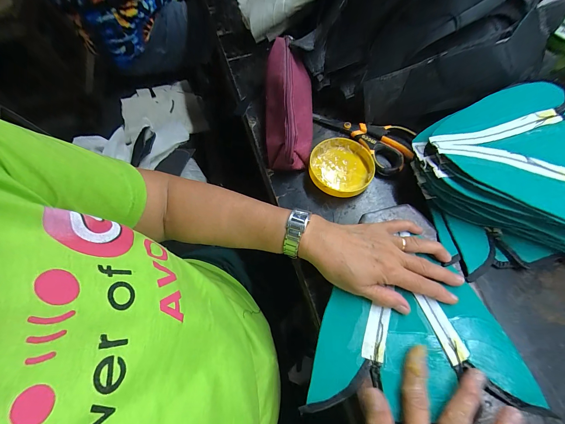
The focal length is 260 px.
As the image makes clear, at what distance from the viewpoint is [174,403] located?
0.188 meters

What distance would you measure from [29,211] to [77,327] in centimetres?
7.7

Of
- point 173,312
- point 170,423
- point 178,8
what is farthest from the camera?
point 178,8

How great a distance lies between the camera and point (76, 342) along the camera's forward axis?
6.05 inches

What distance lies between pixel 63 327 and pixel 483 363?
1.173ft

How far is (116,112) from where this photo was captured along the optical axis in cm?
141.5

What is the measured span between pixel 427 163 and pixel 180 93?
0.767 m

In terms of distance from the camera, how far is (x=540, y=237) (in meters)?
0.306

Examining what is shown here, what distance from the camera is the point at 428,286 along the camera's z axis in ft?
0.924

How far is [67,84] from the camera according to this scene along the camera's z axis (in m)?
1.337

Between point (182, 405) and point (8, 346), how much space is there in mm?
116

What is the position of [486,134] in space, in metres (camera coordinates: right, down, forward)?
(0.246, -0.093, 0.314)

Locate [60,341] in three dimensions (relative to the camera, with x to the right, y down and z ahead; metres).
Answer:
(-0.126, 0.073, 0.148)

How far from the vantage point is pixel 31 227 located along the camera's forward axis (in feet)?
0.525

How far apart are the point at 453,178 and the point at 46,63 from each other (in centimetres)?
179.8

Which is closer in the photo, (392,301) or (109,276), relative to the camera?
(109,276)

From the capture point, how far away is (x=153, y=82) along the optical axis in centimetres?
85.8

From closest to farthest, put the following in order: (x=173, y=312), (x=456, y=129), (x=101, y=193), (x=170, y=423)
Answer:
(x=170, y=423)
(x=173, y=312)
(x=101, y=193)
(x=456, y=129)

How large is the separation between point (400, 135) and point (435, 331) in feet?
0.915

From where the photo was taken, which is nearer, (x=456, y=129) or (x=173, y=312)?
(x=173, y=312)

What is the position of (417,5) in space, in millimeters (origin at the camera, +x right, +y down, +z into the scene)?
(163, -249, 313)

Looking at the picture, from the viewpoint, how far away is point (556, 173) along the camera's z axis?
28.9 centimetres

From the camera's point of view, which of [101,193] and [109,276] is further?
[101,193]
